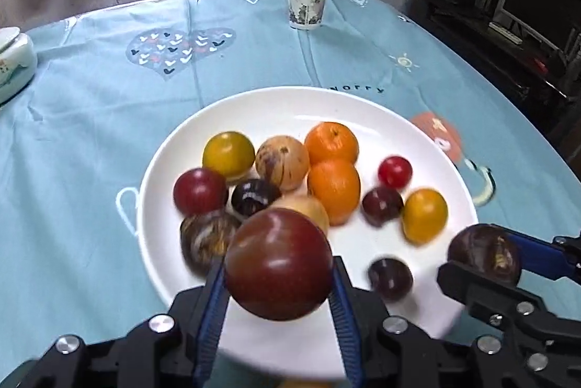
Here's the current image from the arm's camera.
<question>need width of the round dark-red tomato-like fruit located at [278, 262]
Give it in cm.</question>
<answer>3.6 cm</answer>
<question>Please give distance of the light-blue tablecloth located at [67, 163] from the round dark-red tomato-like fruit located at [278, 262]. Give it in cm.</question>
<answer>27.0 cm</answer>
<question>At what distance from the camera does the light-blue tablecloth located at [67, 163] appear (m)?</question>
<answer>0.267 m</answer>
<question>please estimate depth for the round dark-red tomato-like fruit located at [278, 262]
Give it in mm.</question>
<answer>97 mm</answer>
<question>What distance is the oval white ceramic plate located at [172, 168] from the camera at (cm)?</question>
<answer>23.9 cm</answer>
